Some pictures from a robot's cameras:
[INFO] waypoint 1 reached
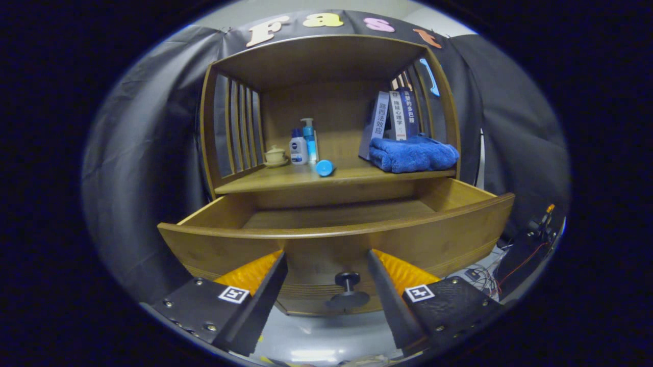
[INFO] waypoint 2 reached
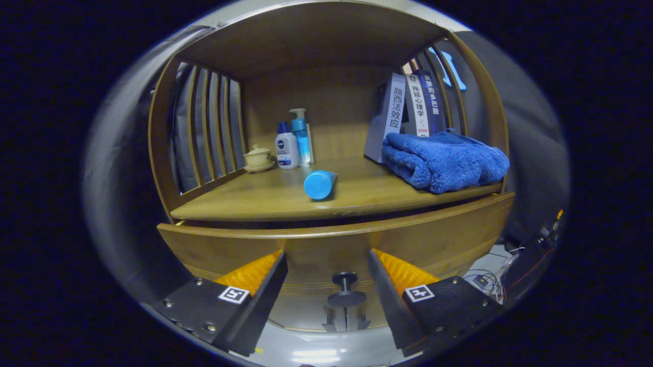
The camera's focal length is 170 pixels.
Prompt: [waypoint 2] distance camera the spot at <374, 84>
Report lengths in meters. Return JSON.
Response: {"result_m": 0.403}

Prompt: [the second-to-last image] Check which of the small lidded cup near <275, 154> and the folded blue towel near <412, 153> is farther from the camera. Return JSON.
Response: {"result": "small lidded cup"}

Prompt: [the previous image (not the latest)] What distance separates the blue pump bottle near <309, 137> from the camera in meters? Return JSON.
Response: {"result_m": 0.531}

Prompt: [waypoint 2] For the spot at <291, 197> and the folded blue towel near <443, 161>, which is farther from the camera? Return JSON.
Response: {"result": "spot at <291, 197>"}

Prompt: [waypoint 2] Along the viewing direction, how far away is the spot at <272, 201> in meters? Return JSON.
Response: {"result_m": 0.198}

